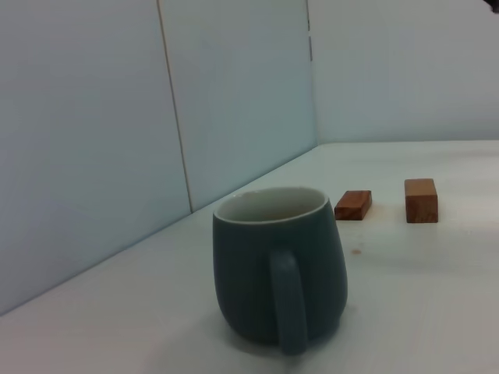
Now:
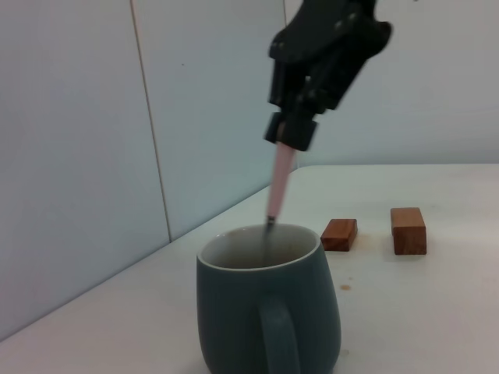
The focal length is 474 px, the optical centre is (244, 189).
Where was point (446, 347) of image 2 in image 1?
[449, 302]
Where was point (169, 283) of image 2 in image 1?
[190, 248]
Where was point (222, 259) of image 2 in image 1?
[236, 214]
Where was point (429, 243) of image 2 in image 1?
[440, 212]
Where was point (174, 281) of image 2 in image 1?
[194, 246]
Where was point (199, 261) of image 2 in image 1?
[215, 217]
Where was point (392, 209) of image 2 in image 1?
[406, 181]
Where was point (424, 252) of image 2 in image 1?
[435, 220]
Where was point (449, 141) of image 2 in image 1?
[469, 118]
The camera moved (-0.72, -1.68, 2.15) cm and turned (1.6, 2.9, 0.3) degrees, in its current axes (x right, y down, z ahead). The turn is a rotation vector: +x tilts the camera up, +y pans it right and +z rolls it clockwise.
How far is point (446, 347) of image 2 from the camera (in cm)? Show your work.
Match in image 1: (449, 302)
Lens distortion: small
Without the rotation = (449, 302) rotated by (-1.6, -2.9, -0.3) degrees = (423, 313)
Parallax in y = 313 - 347 = -34 px
Pixels from centre = 313 - 189 = 124 px
Depth = (focal length * move down - pixels from centre * move ahead) / parallax = (474 * (-1.68) - 124 * 2.15) / (-34) = (-796.32 - 266.6) / (-34) = -1062.92 / (-34) = 31.3 cm
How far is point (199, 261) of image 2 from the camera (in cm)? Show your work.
Match in image 1: (215, 217)
Lens distortion: small
Without the rotation = (215, 217) rotated by (-1.6, -2.9, -0.3) degrees = (191, 231)
Parallax in y = 231 - 261 = -30 px
Pixels from centre = 231 - 189 = 42 px
Depth = (focal length * move down - pixels from centre * move ahead) / parallax = (474 * (-1.68) - 42 * 2.15) / (-30) = (-796.32 - 90.3) / (-30) = -886.62 / (-30) = 29.6 cm
